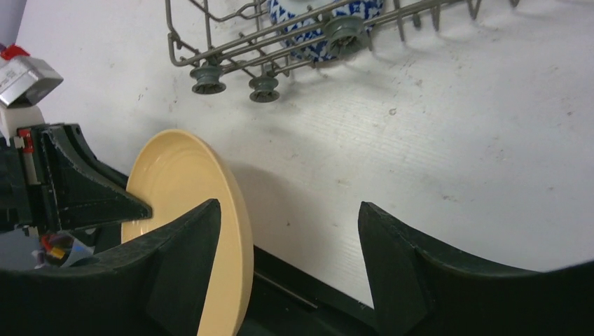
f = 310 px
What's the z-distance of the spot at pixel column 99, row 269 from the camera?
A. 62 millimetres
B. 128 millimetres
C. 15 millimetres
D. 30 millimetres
A.
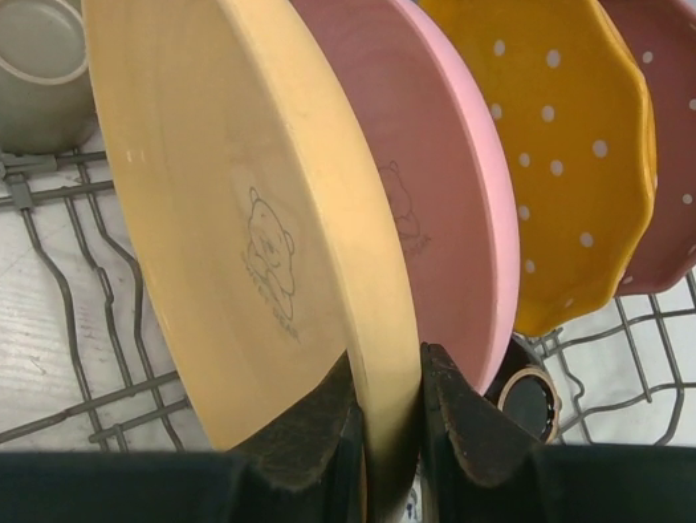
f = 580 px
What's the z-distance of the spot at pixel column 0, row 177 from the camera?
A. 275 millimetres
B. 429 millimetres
A.
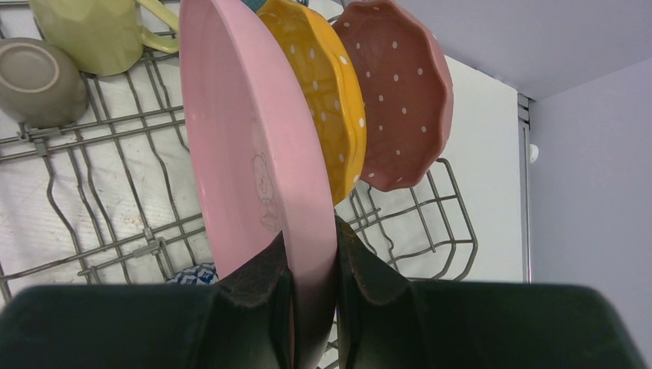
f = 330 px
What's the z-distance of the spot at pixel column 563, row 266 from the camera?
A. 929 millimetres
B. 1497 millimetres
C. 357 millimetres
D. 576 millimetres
D.
